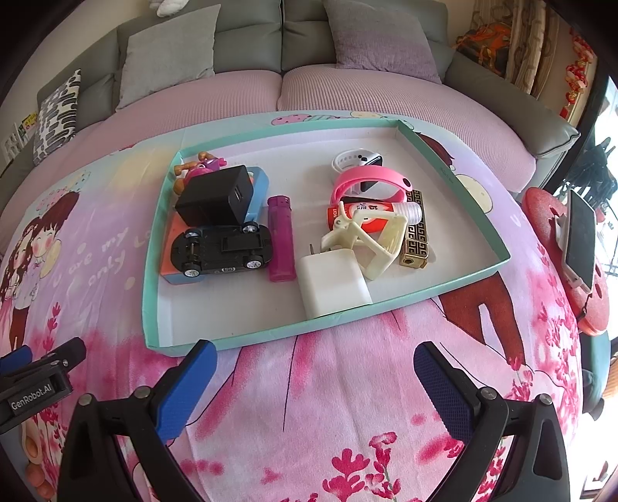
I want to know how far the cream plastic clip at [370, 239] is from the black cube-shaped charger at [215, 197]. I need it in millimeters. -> 104
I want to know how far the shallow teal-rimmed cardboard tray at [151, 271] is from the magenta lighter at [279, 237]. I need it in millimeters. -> 106
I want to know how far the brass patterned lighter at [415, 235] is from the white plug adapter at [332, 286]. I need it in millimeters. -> 86
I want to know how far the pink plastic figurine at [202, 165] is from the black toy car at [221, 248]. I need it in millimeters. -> 104
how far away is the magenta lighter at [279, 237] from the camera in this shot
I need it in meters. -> 0.180
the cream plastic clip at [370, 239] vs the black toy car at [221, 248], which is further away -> black toy car
